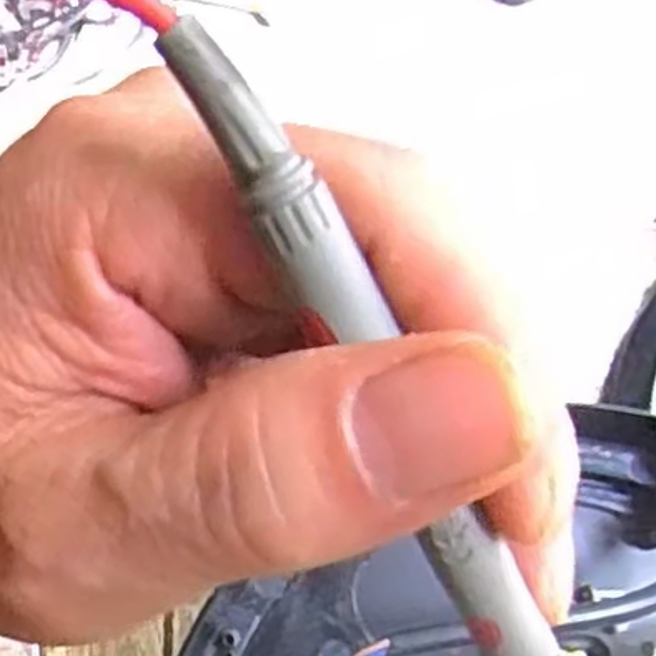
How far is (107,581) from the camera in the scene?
0.117 metres

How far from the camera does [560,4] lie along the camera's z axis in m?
1.047

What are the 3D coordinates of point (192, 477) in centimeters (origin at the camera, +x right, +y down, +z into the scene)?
(-1.5, 1.7, 10.9)

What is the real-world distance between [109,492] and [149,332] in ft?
0.076

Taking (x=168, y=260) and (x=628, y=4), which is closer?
(x=168, y=260)

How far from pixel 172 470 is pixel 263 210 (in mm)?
31

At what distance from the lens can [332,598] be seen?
282 mm

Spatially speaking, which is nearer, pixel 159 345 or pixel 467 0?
pixel 159 345

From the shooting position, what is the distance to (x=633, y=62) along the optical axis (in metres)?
1.106

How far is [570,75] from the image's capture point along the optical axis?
3.597 ft

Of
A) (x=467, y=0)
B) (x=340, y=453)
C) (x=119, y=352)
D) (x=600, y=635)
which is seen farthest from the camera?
(x=467, y=0)

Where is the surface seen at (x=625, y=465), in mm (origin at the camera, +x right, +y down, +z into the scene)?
(86, 40, 294)

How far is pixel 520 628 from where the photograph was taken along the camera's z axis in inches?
5.30

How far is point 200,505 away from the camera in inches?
4.30

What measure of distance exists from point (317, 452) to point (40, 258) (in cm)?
4.6

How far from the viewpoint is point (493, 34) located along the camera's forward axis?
1.067 metres

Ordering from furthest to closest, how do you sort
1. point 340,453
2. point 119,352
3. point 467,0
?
point 467,0
point 119,352
point 340,453

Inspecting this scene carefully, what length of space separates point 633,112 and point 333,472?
111.2 centimetres

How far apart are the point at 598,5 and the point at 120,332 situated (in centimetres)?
104.0

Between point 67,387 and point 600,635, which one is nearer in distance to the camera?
point 67,387

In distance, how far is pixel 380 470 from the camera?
0.353 ft

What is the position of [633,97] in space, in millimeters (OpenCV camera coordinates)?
(340, -257, 1125)
